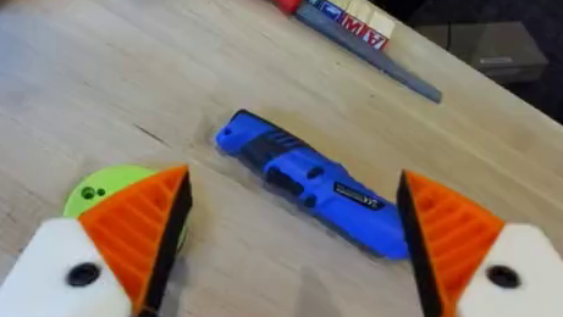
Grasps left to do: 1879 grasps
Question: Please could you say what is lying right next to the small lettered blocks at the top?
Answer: A long grey tool with a red end

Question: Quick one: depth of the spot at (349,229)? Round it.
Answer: 39 centimeters.

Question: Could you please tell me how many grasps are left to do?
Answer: There are 1879 grasps left to do.

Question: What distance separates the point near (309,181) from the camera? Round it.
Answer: 38 centimeters.

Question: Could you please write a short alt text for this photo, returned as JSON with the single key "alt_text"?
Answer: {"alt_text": "A blue and black handheld tool lying between two orange-tipped gripper fingers, with a round green object at the left"}

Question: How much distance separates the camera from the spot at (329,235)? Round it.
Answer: 41 centimeters.

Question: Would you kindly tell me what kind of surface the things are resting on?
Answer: They are resting on a light-coloured wooden surface.

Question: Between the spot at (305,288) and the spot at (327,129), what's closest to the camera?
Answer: The spot at (305,288).

